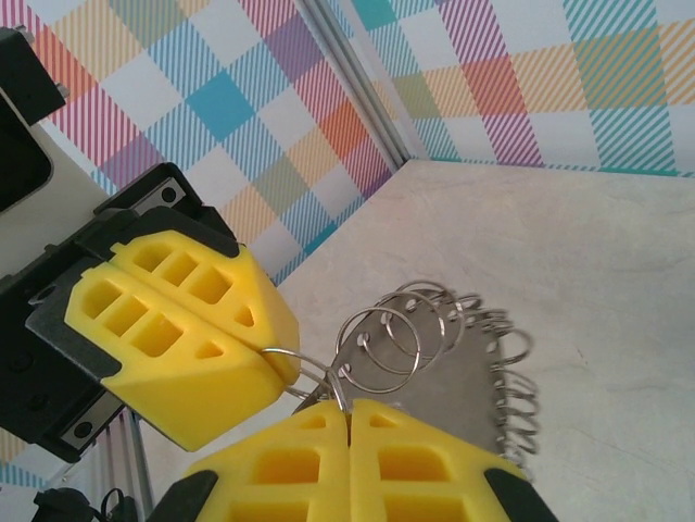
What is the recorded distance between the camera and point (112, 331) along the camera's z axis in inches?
4.38

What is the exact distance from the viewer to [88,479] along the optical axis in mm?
670

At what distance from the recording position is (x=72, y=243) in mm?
133

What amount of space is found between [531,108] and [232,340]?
2.009ft

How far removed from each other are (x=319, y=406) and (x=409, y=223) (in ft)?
2.094

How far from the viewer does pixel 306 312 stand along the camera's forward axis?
68.0cm

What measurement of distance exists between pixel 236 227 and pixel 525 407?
0.579 metres

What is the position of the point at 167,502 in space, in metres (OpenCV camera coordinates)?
(-0.023, 0.032, 0.056)

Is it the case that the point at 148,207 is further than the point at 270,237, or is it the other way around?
the point at 270,237

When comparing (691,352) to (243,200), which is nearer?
(691,352)

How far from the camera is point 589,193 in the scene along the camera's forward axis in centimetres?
53.9

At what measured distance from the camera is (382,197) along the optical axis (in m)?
0.825

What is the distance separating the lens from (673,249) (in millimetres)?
420

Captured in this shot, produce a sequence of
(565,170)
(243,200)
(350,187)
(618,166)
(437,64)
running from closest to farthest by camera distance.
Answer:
1. (618,166)
2. (565,170)
3. (437,64)
4. (243,200)
5. (350,187)

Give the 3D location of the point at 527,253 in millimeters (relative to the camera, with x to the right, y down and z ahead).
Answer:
(226, -10, 521)

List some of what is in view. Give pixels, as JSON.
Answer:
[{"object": "keyring", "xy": [466, 381]}]

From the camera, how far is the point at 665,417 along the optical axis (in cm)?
32.5

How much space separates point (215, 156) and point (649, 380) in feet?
2.226
